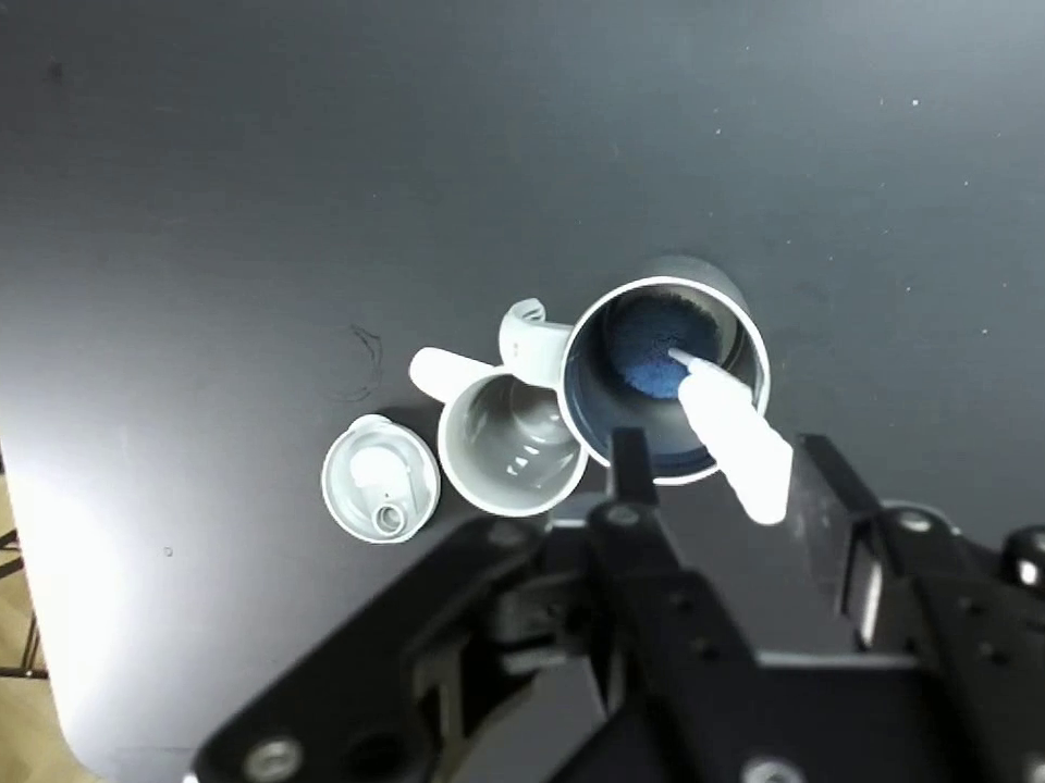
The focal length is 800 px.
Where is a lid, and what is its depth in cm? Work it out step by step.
Location: (378, 465)
Endpoints: (337, 440), (424, 523)
Size in the image = √((424 - 337)² + (523 - 440)²) = 120 px
Physical size ≈ 8.7 cm
Depth = focal length × physical size / size in the image = 800 × 8.7 / 120 = 58.0 cm
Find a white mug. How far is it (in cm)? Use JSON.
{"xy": [513, 458], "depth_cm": 53.2}
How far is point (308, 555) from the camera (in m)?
0.61
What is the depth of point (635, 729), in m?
0.09
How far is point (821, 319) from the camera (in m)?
0.53
